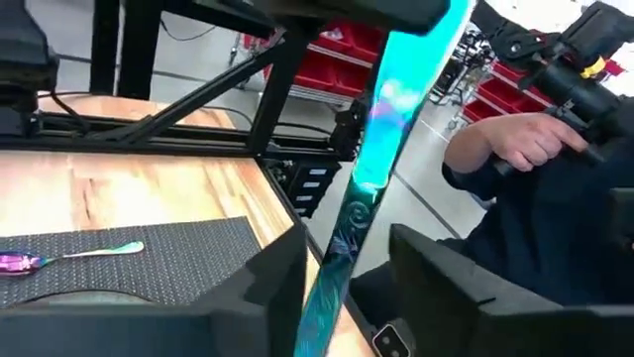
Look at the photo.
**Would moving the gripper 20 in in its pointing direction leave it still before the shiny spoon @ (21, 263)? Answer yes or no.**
no

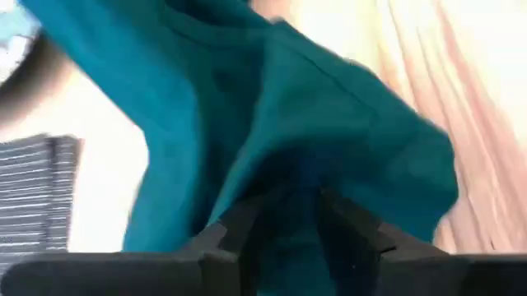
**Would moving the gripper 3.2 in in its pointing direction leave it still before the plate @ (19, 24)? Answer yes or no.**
yes

